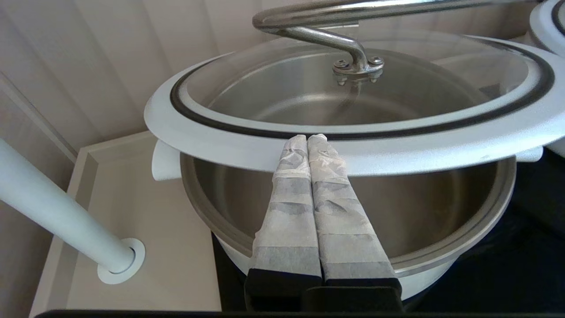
Input: Which is further off, the point at [77, 41] or the point at [42, 188]? Answer in JSON.
Output: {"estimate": "point at [77, 41]"}
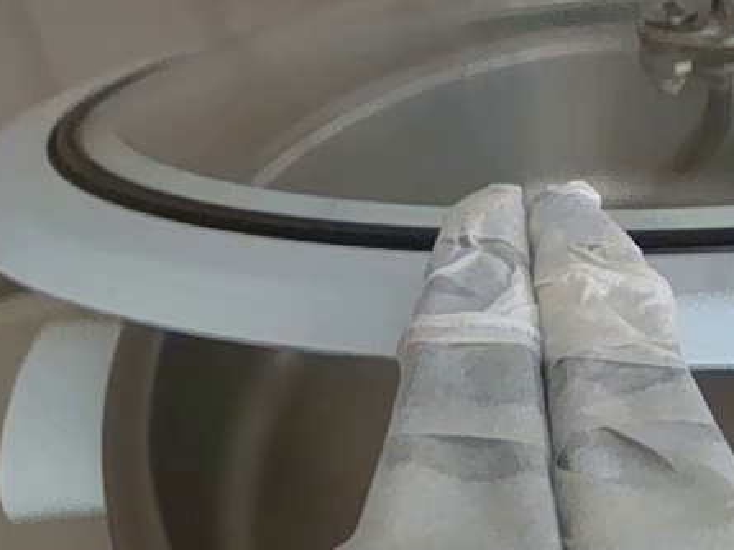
Input: Which is further off, the point at [273, 544] or the point at [94, 13]? Answer in JSON.
Output: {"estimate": "point at [94, 13]"}
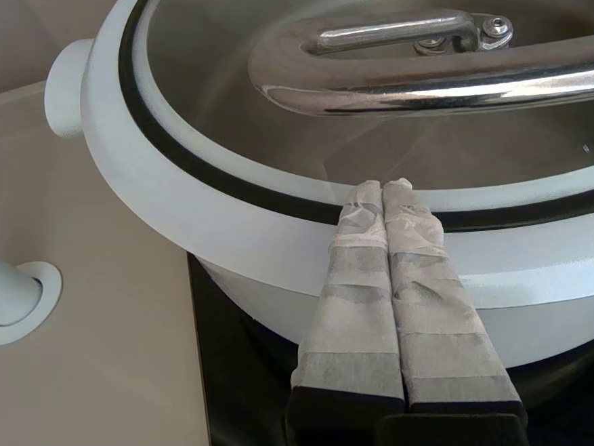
Input: Which is further off, the point at [108, 261] or the point at [169, 342]? Answer in JSON.
Output: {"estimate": "point at [108, 261]"}
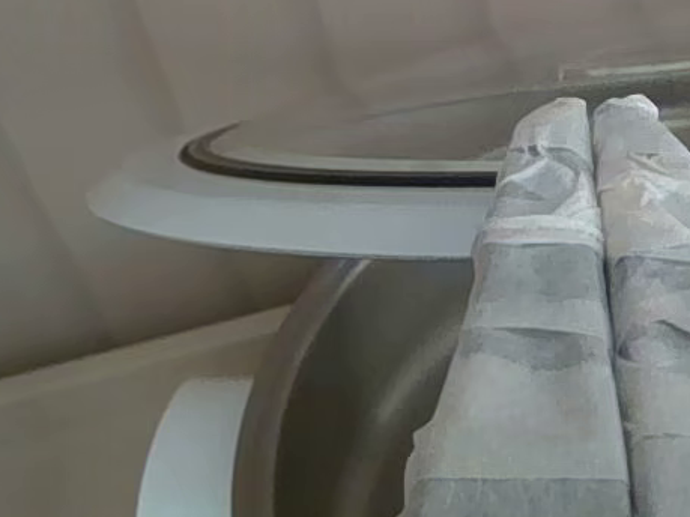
Input: Which is further off, the point at [420, 350] or the point at [230, 439]? Answer in JSON.
Output: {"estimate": "point at [420, 350]"}
